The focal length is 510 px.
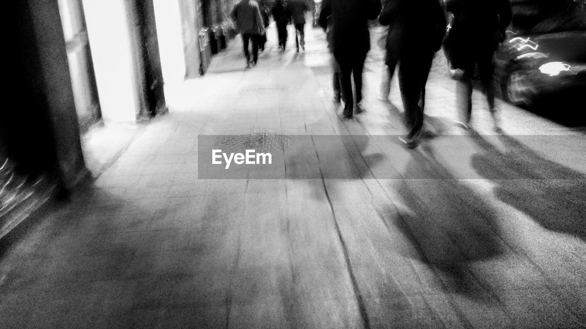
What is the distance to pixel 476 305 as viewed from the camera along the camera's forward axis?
9.01 feet

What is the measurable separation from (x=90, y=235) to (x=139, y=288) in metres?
0.97

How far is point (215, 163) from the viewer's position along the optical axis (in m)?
5.37

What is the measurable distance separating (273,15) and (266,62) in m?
2.93

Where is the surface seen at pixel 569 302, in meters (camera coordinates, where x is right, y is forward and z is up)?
(1.49, 2.73, -0.75)

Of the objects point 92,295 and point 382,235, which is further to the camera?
point 382,235

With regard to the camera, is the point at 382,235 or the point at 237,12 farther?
the point at 237,12

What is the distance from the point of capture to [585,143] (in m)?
5.45

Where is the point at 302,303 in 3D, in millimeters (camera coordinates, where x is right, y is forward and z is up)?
(54, 2842, -774)

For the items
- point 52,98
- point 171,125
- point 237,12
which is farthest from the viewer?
point 237,12

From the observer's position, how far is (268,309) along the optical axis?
280cm

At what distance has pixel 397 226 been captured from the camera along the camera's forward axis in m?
3.73

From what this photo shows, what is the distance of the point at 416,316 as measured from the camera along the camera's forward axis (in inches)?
106

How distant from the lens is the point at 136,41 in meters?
7.07

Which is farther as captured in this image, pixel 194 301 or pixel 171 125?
pixel 171 125

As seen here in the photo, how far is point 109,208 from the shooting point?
169 inches

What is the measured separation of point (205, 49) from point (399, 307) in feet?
37.6

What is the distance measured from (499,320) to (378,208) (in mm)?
1577

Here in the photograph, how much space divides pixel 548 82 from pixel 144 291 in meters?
5.46

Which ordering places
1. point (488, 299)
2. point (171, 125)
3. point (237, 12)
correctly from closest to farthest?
point (488, 299)
point (171, 125)
point (237, 12)

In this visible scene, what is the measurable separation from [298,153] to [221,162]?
86cm

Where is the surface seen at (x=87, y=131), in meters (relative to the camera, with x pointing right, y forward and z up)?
(-2.65, 6.65, 0.43)

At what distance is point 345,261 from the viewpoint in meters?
3.28
